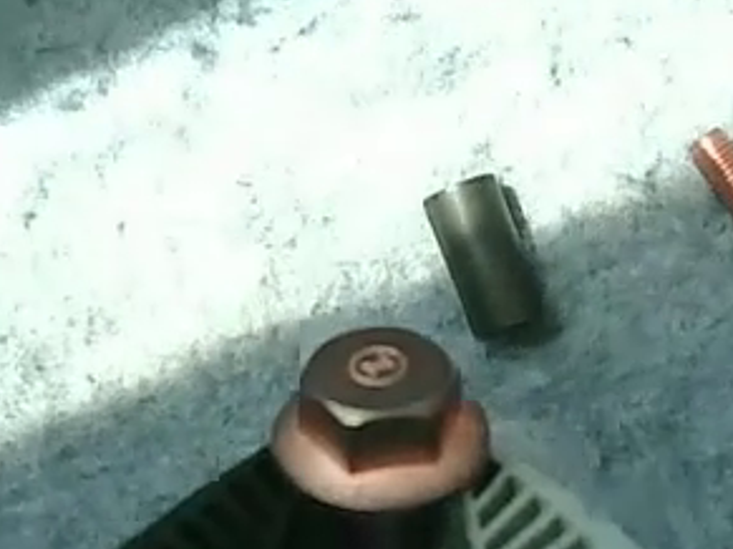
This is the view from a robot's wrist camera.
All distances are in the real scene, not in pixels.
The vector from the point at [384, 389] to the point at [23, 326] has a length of 18.6cm.
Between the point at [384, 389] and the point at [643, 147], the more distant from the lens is the point at [643, 147].
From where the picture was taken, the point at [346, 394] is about 11.3cm away.
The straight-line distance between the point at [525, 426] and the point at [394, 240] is 5.3cm.
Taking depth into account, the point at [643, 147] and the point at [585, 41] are 2.8cm apart.
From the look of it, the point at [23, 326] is 28.0cm from the camera.
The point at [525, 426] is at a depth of 26.3cm.
